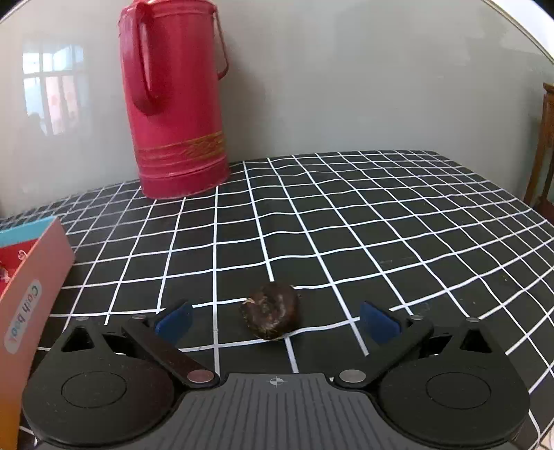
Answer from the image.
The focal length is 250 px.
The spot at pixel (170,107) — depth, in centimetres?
I'd say 27.4 centimetres.
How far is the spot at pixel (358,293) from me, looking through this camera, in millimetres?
186 millimetres or so.
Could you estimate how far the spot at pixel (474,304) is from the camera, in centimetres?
16.0 centimetres from the camera.
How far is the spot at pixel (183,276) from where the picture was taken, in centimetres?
20.8 centimetres, roughly.
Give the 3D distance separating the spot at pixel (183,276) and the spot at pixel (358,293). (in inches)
Straight line: 5.6 inches.
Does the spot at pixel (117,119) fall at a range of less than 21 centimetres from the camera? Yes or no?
no
